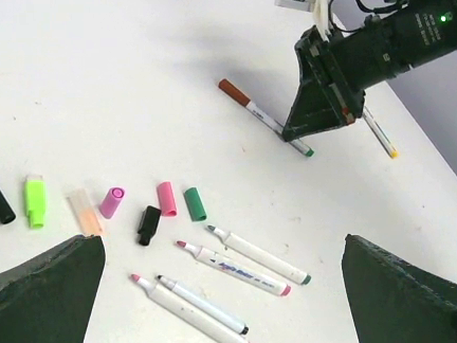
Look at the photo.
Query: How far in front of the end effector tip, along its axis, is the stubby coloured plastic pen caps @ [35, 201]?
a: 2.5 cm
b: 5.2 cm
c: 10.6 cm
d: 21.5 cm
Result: c: 10.6 cm
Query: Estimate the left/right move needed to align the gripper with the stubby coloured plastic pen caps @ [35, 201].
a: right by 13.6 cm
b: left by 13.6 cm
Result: b: left by 13.6 cm
